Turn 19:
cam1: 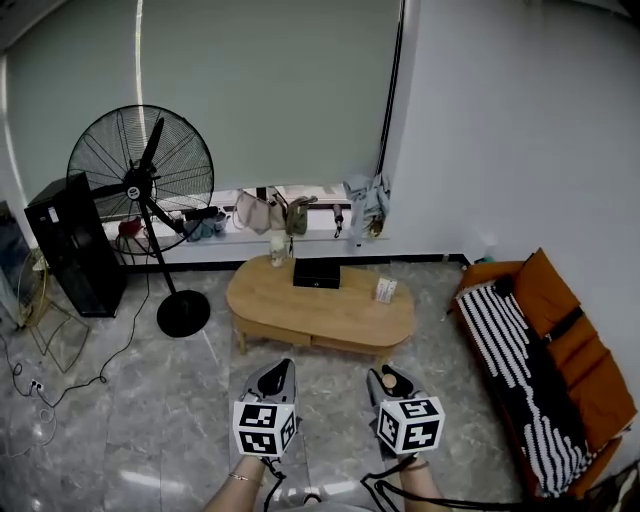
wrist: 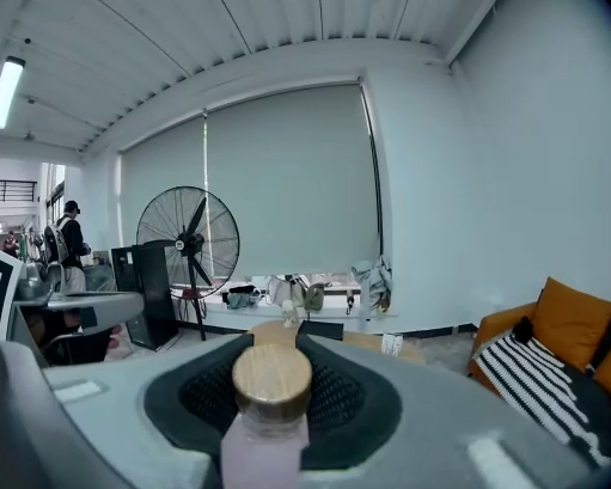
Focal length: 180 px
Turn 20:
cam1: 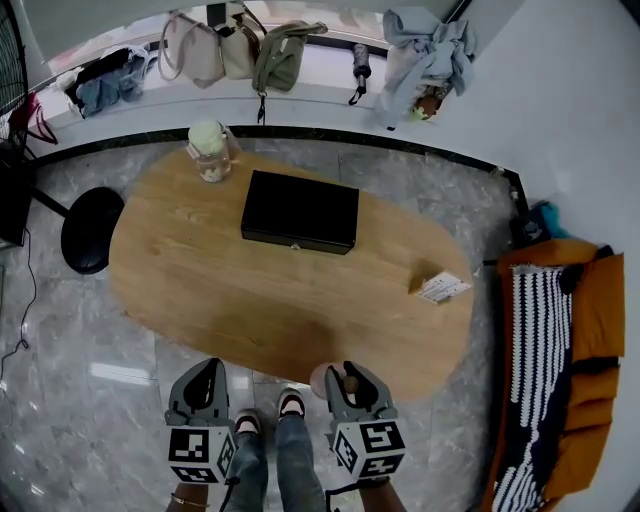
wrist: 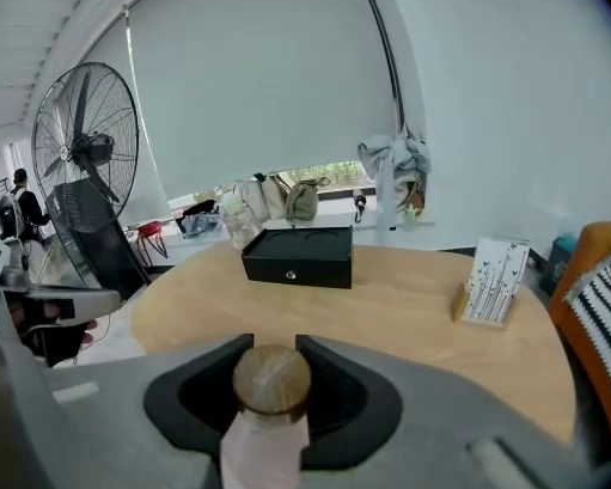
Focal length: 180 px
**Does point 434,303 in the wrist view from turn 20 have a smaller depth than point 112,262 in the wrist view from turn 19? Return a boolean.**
true

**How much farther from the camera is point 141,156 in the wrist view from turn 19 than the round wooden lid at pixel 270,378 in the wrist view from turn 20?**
1.70 meters

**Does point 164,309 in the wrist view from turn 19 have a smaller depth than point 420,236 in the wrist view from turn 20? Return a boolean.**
false

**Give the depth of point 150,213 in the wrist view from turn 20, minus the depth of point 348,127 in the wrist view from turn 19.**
-0.32 meters

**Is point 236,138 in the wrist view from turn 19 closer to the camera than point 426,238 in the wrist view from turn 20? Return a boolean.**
false

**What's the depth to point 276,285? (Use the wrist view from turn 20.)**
~0.40 meters

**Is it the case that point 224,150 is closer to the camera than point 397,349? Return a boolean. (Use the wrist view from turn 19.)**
false

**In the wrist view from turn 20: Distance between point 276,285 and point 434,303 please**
~0.32 meters

